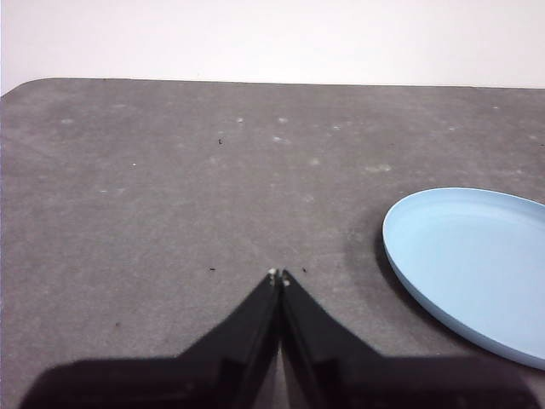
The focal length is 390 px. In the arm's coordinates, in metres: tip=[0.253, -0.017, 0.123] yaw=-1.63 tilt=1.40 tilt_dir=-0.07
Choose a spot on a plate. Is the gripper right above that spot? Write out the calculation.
Plate: at (477, 264)
Spot straight below the gripper: below the image
Offset right in the image: about 0.169 m
Offset up in the image: about 0.150 m
Image right, in the arm's axes = (cos(yaw), sin(yaw)) = (cos(-1.63), sin(-1.63)) = (-0.059, -0.998)
Image up, in the arm's axes = (-sin(yaw), cos(yaw)) = (0.998, -0.059)
Move = offset right * image right + offset up * image up = 0.169 * (-0.059, -0.998) + 0.150 * (0.998, -0.059) = (0.140, -0.178) m
Goal = tip + move = (0.253, -0.017) + (0.140, -0.178) = (0.393, -0.195) m
Length of the move = sqrt(0.140^2 + (-0.178)^2) = 0.226 m
Lined up (within 0.02 m)? 0.226 >= 0.02, so no
